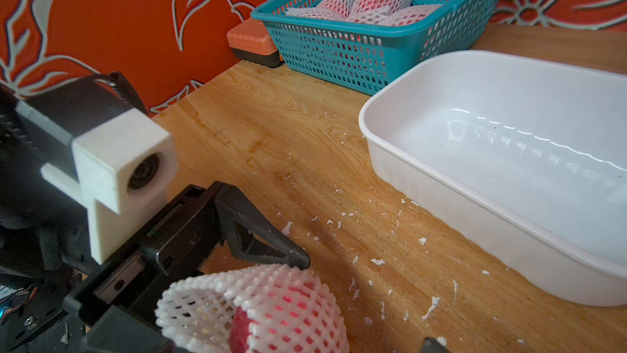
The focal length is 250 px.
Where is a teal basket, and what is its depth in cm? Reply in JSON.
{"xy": [357, 56], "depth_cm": 34.2}
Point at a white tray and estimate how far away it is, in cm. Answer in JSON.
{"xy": [523, 146], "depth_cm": 26.1}
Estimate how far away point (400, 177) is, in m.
0.241
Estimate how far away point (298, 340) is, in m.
0.127
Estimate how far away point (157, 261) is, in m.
0.152
